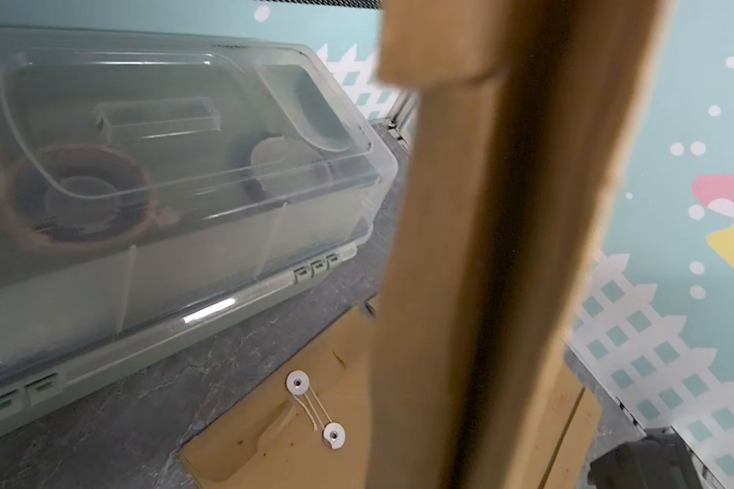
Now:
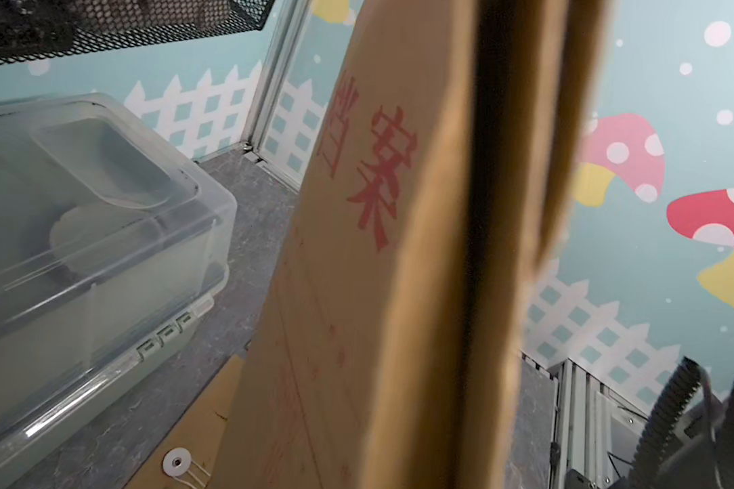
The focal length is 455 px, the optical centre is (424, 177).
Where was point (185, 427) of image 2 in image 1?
[307, 355]
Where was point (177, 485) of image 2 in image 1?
[295, 402]
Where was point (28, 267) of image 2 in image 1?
[241, 175]
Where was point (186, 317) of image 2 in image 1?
[334, 257]
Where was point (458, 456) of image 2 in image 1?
on the gripper
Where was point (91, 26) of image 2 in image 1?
out of view
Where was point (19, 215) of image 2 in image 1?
[240, 131]
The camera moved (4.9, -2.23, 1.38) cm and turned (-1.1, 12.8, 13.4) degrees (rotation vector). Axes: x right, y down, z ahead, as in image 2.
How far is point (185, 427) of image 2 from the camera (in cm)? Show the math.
In image 1: (307, 355)
Lens distortion: small, but non-square pixels can throw off triangulation
Depth by eye ≈ 46.6 cm
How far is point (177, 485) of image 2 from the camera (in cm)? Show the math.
In image 1: (295, 402)
Lens distortion: small, but non-square pixels can throw off triangulation
Depth by eye ≈ 42.7 cm
